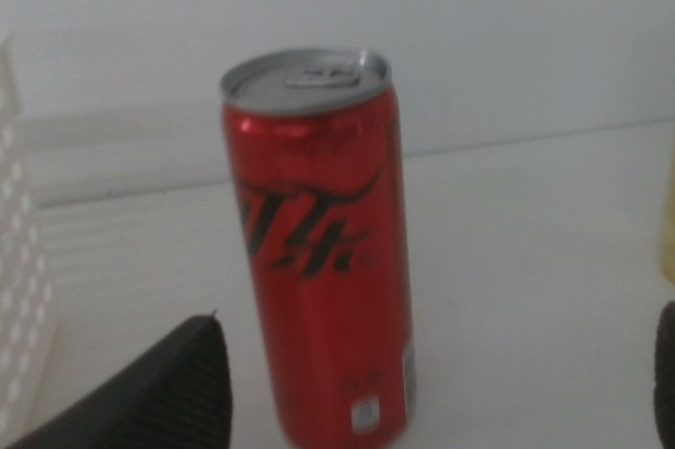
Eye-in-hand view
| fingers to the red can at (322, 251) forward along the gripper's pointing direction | 9 cm |
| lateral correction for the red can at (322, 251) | left |
